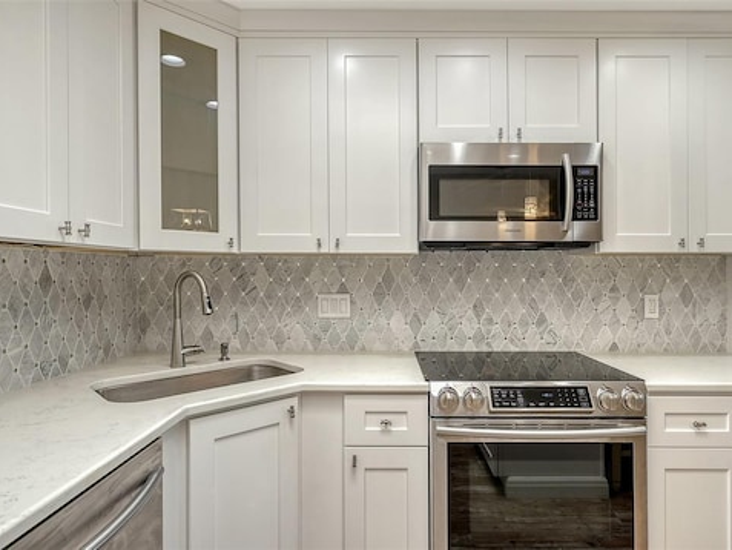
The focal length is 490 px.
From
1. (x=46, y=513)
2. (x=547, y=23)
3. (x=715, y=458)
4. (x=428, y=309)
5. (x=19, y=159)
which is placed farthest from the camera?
(x=428, y=309)

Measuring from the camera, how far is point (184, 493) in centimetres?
153

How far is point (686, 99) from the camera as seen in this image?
2.10 metres

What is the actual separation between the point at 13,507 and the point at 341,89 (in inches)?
72.1

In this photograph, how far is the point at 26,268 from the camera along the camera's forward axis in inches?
69.4

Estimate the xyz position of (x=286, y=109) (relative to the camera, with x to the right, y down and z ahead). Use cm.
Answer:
(-35, -72, 214)

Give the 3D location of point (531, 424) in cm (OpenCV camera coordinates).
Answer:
(61, 55, 178)

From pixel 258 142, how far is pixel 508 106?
1.10 metres

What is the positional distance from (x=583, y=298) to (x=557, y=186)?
691mm

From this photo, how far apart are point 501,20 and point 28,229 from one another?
1.94 m

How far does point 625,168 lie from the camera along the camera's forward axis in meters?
2.10

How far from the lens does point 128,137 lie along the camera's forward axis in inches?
71.2

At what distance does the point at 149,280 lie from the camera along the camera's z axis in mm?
2482

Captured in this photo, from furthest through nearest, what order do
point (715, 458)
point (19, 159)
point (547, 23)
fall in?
point (547, 23)
point (715, 458)
point (19, 159)

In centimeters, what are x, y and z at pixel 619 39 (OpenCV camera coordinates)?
(111, -103, 211)

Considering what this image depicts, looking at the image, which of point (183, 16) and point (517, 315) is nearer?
point (183, 16)

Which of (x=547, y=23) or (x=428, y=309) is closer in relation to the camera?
(x=547, y=23)

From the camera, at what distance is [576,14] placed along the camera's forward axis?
6.87 ft

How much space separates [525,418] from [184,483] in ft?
3.87

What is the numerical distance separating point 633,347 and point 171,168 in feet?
7.63

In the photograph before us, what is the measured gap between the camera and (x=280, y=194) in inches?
84.7

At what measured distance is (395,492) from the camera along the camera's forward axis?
1.81m

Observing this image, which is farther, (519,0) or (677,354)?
(677,354)
